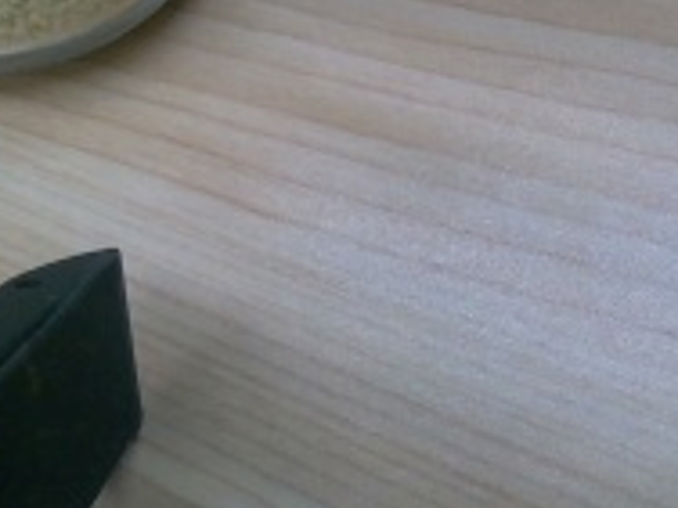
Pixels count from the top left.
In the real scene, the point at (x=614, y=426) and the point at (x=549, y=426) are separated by 1.1 cm, point to point.
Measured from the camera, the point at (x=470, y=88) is 16.3 cm away.
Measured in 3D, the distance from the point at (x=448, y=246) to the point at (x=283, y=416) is 4.3 cm.
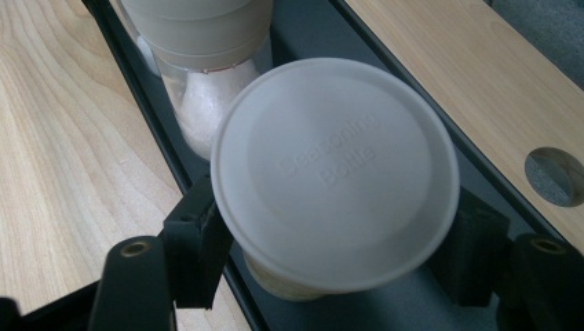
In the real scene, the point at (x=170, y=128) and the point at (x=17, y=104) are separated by 13.6 cm, point to point.
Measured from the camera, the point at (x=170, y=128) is 23.7 cm away.
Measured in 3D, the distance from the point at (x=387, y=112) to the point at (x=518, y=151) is 24.8 cm.
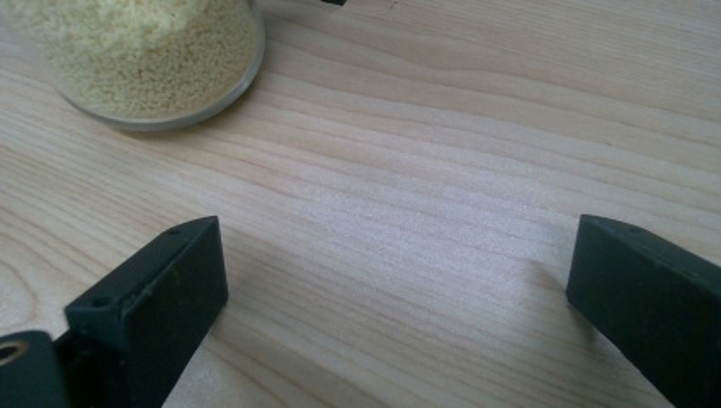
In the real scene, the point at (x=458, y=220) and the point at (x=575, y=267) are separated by 5.2 cm, point to point.
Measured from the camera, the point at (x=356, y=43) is 19.6 cm away.
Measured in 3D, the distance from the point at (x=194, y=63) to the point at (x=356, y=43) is 8.7 cm.
